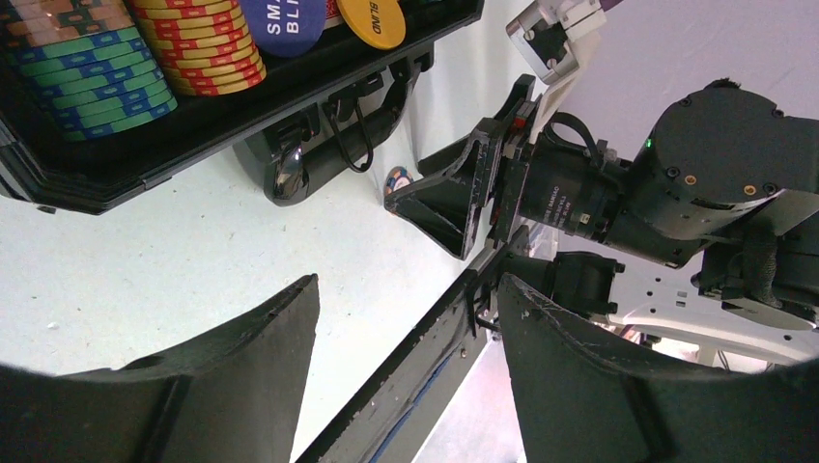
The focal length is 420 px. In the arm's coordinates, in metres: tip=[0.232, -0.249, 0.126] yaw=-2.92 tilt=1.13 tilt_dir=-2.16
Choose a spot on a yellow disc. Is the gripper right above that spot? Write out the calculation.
Yellow disc: pixel (382, 21)
Where the gripper would land: (213, 244)
Gap right in the image ≈ 0.087 m
Gap up in the image ≈ 0.121 m
Image right, in the arm's axes = (cos(yaw), sin(yaw)) = (cos(-2.92), sin(-2.92)) = (-0.976, -0.220)
Image up, in the arm's axes = (-sin(yaw), cos(yaw)) = (0.220, -0.976)
Move = gap right · image right + gap up · image up = 0.087 · (-0.976, -0.220) + 0.121 · (0.220, -0.976) = (-0.058, -0.137) m
Goal = tip + move = (0.232, -0.249) + (-0.058, -0.137) = (0.174, -0.386) m
Distance to move = √((-0.058)² + (-0.137)²) = 0.149 m
Lined up (within 0.02 m)? 0.149 ≥ 0.02, so no
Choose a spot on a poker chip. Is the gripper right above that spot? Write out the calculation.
Poker chip: pixel (242, 84)
Where the gripper would land: (213, 244)
Gap right in the image ≈ -0.010 m, after correcting for the viewing angle (in raw pixels, the point is right of the landing spot)
Gap up in the image ≈ 0.074 m
Image right, in the arm's axes = (cos(yaw), sin(yaw)) = (cos(-2.92), sin(-2.92)) = (-0.976, -0.220)
Image up, in the arm's axes = (-sin(yaw), cos(yaw)) = (0.220, -0.976)
Move = gap right · image right + gap up · image up = -0.010 · (-0.976, -0.220) + 0.074 · (0.220, -0.976) = (0.026, -0.070) m
Goal = tip + move = (0.232, -0.249) + (0.026, -0.070) = (0.258, -0.319) m
Distance to move = √(0.026² + (-0.070)²) = 0.075 m
Lined up (within 0.02 m)? 0.075 ≥ 0.02, so no
